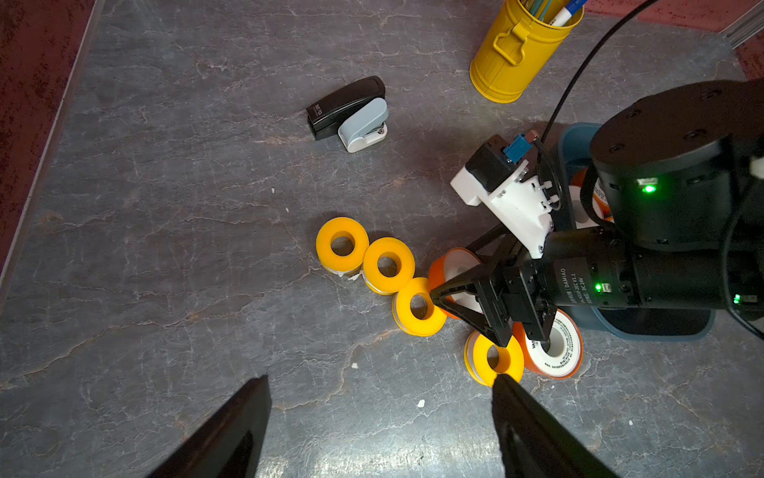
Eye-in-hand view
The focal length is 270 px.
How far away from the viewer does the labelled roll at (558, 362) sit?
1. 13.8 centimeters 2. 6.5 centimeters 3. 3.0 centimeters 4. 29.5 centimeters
4. 29.5 centimeters
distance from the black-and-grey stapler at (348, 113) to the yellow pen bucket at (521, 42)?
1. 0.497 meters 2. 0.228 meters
2. 0.228 meters
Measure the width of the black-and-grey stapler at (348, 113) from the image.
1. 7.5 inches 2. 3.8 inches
2. 3.8 inches
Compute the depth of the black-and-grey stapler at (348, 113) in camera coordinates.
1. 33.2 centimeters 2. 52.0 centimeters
1. 33.2 centimeters
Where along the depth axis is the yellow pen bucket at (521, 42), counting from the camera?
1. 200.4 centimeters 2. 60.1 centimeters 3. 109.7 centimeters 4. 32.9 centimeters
4. 32.9 centimeters
